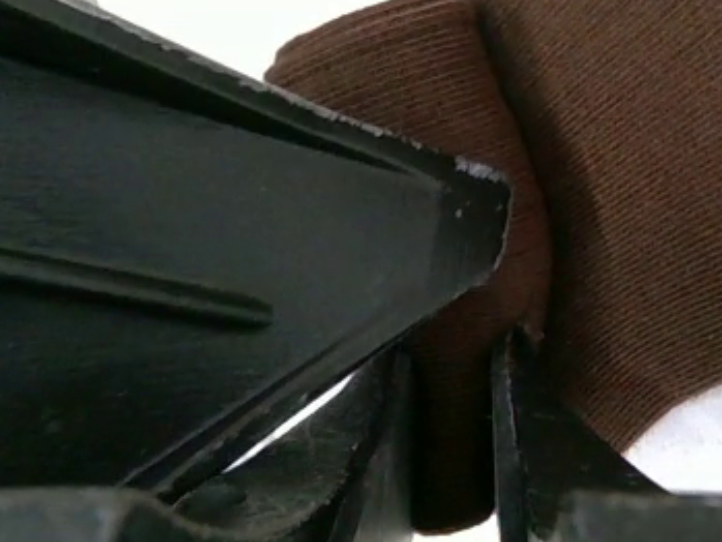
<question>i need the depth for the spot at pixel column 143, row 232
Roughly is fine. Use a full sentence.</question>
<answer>The estimated depth of the spot at pixel column 143, row 232 from the camera is 9 centimetres.</answer>
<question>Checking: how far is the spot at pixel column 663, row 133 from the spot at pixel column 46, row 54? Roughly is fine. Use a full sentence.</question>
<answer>Between the spot at pixel column 663, row 133 and the spot at pixel column 46, row 54, the distance is 8 centimetres.</answer>
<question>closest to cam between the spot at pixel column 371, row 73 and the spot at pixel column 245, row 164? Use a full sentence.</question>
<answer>Of the spot at pixel column 371, row 73 and the spot at pixel column 245, row 164, nearest the camera position is the spot at pixel column 245, row 164.</answer>
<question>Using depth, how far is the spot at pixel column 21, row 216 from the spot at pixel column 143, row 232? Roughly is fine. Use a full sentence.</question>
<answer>The spot at pixel column 21, row 216 and the spot at pixel column 143, row 232 are 1 centimetre apart.</answer>
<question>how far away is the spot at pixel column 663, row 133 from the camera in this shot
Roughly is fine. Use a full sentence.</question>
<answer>Seen from the camera, the spot at pixel column 663, row 133 lies at a depth of 11 centimetres.</answer>
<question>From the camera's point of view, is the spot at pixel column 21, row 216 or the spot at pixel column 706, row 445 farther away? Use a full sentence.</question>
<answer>Seen from the camera, of the spot at pixel column 706, row 445 and the spot at pixel column 21, row 216 the further one is the spot at pixel column 706, row 445.</answer>
